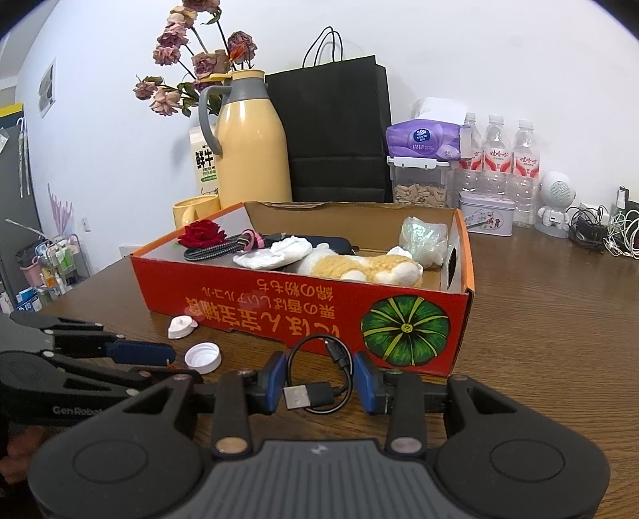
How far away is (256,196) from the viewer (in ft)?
1.622

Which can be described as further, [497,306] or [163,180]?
[163,180]

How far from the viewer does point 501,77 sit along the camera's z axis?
0.409m

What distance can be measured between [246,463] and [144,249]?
31.7cm

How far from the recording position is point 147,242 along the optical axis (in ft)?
3.502

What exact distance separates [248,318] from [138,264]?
5.80 inches

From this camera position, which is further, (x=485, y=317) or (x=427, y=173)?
(x=427, y=173)

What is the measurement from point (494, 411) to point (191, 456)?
79 millimetres

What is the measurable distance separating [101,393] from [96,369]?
2.6 cm

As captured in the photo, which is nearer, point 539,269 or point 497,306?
point 497,306

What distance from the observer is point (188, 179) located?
0.844m

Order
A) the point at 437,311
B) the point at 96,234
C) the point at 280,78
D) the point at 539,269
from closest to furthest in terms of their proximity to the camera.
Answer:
the point at 437,311 → the point at 539,269 → the point at 280,78 → the point at 96,234

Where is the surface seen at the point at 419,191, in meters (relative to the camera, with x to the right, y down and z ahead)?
(0.175, -0.171, 0.486)

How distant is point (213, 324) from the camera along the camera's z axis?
0.873 ft

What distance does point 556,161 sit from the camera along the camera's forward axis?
44.0 cm

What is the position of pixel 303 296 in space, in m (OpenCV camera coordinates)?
(-0.012, 0.005, 0.204)

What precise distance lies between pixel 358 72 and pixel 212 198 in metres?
0.363

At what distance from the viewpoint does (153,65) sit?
2.257 feet

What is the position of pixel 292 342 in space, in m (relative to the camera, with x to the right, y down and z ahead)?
(-0.022, 0.044, 0.234)

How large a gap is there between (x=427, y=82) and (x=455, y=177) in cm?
22.2

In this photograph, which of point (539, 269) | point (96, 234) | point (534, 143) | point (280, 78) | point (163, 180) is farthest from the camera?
point (96, 234)

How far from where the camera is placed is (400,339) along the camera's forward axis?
0.629 feet

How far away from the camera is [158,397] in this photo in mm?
76
